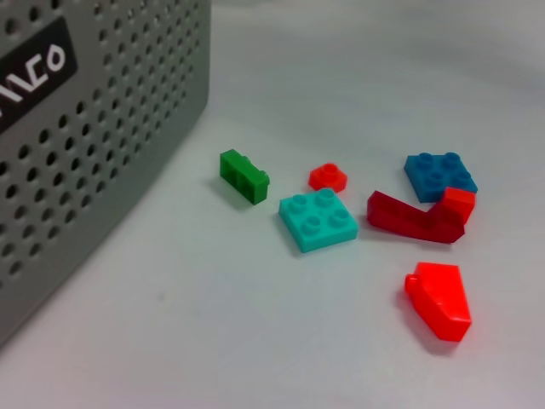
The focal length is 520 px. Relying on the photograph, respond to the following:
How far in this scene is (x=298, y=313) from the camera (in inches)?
9.36

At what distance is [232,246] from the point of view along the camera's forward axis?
0.264 m

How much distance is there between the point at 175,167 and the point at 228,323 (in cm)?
11.1

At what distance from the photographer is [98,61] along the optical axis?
20.1 centimetres

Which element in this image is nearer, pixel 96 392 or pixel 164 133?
pixel 96 392

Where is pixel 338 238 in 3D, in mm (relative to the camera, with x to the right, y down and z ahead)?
(37, 15, 266)

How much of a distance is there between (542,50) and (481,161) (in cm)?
18.2

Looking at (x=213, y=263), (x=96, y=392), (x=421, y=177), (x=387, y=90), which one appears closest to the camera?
(x=96, y=392)

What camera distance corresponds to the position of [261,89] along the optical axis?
1.215ft

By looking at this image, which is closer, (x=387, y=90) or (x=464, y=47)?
(x=387, y=90)

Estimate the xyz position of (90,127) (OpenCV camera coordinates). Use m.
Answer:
(-0.071, -0.033, 0.210)

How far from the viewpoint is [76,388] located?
207mm

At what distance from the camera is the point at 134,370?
0.702 ft

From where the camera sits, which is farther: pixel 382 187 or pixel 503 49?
pixel 503 49

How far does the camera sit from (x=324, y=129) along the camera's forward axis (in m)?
0.341

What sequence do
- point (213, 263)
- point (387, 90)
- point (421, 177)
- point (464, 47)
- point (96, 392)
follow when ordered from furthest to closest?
1. point (464, 47)
2. point (387, 90)
3. point (421, 177)
4. point (213, 263)
5. point (96, 392)

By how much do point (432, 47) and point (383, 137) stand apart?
140 millimetres

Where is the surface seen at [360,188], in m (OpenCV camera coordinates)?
(0.054, -0.011, 0.302)

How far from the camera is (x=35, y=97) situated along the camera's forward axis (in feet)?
0.577

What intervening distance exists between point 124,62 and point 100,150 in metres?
0.038

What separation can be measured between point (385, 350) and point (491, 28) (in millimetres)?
356

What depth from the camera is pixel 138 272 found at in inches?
9.80

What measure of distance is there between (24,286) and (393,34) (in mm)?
361
